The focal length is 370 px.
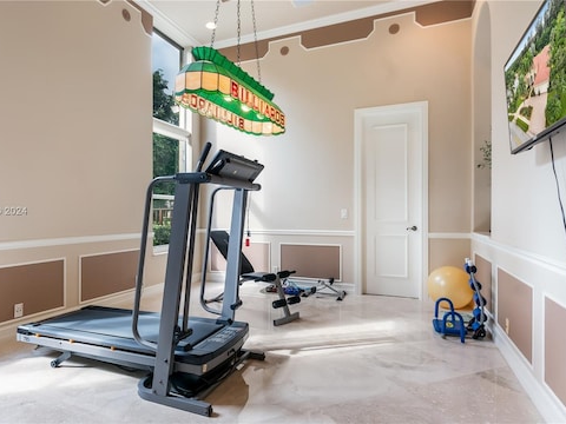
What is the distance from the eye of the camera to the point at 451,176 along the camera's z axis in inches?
197

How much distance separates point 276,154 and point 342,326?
2928 mm

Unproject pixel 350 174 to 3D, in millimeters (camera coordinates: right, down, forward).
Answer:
(961, -536, 5444)

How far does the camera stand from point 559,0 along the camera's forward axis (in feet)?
5.87

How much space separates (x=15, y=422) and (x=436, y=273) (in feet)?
13.5

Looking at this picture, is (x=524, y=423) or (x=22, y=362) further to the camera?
(x=22, y=362)

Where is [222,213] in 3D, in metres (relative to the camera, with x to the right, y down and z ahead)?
(-1.02, 0.03, 6.12)

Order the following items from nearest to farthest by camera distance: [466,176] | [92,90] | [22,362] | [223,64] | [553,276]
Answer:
[553,276], [22,362], [223,64], [92,90], [466,176]

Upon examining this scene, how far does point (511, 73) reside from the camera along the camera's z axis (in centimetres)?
265

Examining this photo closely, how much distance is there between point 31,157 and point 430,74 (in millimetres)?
4860

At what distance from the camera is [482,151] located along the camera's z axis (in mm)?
4781

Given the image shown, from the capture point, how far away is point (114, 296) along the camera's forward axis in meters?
4.46

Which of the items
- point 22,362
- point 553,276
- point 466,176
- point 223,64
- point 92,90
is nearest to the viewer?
point 553,276

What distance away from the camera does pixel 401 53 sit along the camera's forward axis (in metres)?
5.21

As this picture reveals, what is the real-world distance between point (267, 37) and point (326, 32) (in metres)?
0.94

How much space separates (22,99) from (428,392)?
4.15m

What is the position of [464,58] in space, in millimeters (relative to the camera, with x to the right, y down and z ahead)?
(2296, -1969, 4950)

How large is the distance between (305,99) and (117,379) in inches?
178

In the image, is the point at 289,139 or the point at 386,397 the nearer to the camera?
the point at 386,397

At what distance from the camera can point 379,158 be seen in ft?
17.7

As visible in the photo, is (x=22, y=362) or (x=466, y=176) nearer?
(x=22, y=362)

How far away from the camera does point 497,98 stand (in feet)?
11.3

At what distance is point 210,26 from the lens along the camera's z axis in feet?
18.4
